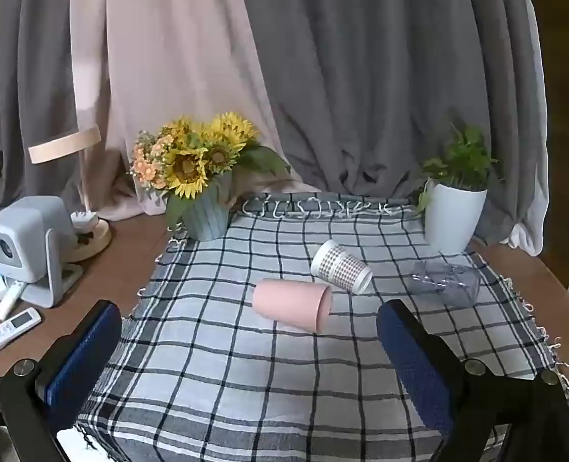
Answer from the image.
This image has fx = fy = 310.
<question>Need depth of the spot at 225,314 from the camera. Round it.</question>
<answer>Depth: 48 centimetres.</answer>
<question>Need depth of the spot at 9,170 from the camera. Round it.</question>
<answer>Depth: 69 centimetres.</answer>
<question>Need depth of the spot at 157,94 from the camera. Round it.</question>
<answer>Depth: 63 centimetres.</answer>
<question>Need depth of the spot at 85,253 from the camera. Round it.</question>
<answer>Depth: 61 centimetres.</answer>
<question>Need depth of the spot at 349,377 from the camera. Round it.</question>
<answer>Depth: 37 centimetres.</answer>
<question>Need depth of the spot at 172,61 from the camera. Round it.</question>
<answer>Depth: 60 centimetres.</answer>
